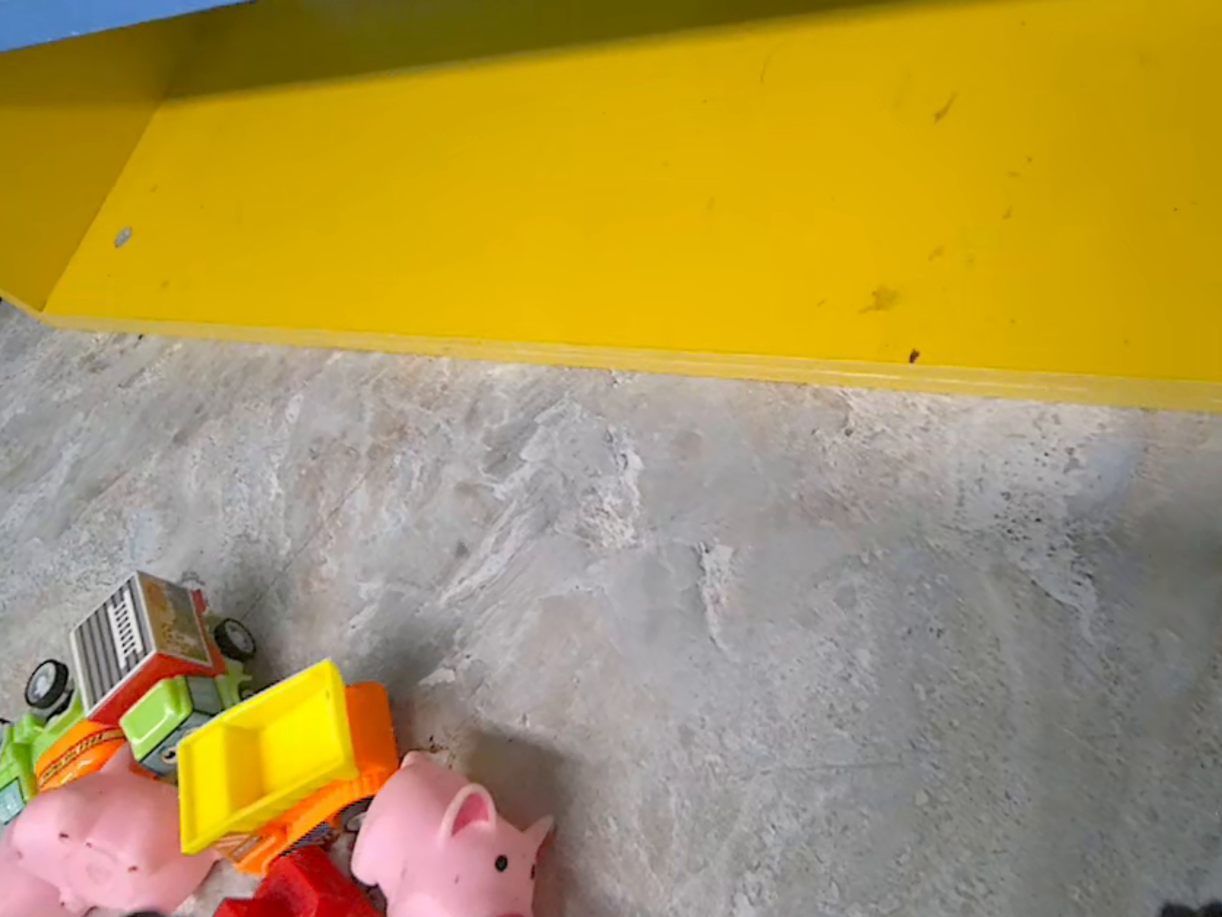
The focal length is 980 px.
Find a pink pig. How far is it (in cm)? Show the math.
Pixel: (440, 851)
Edge pixels: (364, 822), (531, 910)
Size in pixels = √((531 - 364)² + (910 - 822)²) = 189 px
Real size ≈ 4.0 cm
Distance = focal length · real size / size in pixels = 980 · 4.0 / 189 = 20.7 cm
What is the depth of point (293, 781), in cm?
22.3
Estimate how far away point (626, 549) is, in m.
0.24
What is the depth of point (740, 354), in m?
0.24
